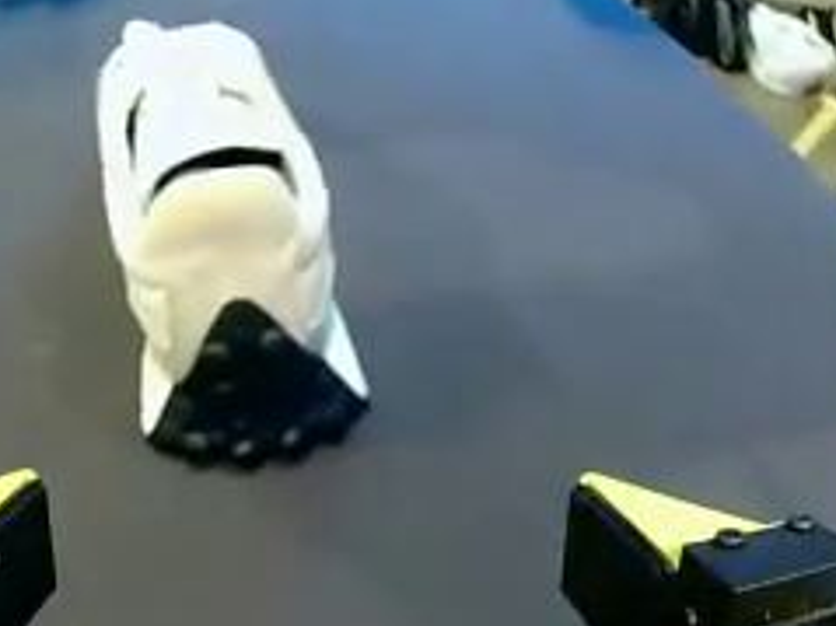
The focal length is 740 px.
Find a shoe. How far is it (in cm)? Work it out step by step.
Position in the image: (218, 197)
Endpoints: (120, 255), (328, 222)
Span in the image = √((328 - 120)² + (255 - 222)²) = 211 px
Real span ≈ 7.3 cm
Depth = focal length × real span / span in the image = 740 × 7.3 / 211 = 25.6 cm
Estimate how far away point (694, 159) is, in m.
0.444
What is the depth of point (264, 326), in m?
0.243
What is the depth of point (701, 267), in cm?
36.3
